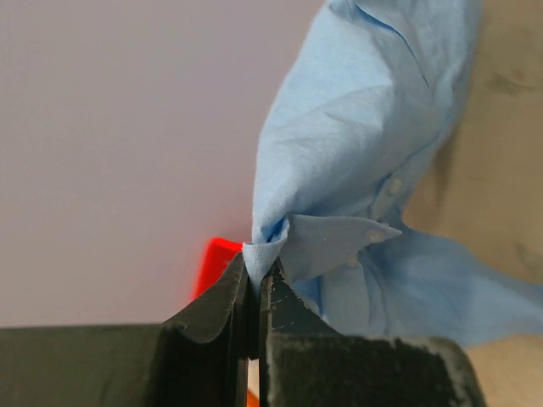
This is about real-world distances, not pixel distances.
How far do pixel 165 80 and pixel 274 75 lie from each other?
0.199 m

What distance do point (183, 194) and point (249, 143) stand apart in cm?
14.6

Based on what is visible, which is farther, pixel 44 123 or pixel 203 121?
pixel 203 121

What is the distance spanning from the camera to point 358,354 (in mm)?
33

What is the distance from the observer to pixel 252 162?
1.904ft

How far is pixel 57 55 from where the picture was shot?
397 millimetres

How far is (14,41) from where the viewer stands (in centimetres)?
37.2

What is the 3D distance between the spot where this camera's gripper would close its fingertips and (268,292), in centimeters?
5.1

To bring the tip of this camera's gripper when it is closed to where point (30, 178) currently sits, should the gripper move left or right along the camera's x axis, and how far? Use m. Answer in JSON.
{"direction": "left", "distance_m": 0.290}

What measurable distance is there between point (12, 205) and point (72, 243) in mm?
80

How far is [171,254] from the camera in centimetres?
51.3

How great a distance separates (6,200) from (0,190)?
13 mm

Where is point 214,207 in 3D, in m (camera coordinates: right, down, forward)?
(-0.104, 0.002, 0.548)

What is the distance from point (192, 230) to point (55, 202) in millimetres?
190

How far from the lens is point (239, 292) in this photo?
98 mm

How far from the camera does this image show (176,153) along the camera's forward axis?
501 mm

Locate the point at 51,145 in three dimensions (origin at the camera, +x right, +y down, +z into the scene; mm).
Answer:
(-279, -75, 404)

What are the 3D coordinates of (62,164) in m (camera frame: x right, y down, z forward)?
(-0.271, -0.052, 0.414)

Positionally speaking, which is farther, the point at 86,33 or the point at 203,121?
the point at 203,121

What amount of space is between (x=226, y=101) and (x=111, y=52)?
0.177 meters

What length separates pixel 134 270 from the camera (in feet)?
1.577

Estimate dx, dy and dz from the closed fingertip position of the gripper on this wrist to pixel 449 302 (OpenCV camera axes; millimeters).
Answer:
(211, 89, 239)

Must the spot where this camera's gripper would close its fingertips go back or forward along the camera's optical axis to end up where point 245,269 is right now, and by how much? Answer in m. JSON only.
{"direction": "back", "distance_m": 0.029}

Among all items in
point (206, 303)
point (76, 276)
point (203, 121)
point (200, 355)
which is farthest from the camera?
point (203, 121)

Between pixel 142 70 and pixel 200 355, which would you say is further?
pixel 142 70

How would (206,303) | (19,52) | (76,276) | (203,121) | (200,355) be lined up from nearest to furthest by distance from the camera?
1. (200,355)
2. (206,303)
3. (19,52)
4. (76,276)
5. (203,121)

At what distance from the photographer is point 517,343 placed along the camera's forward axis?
0.413 metres
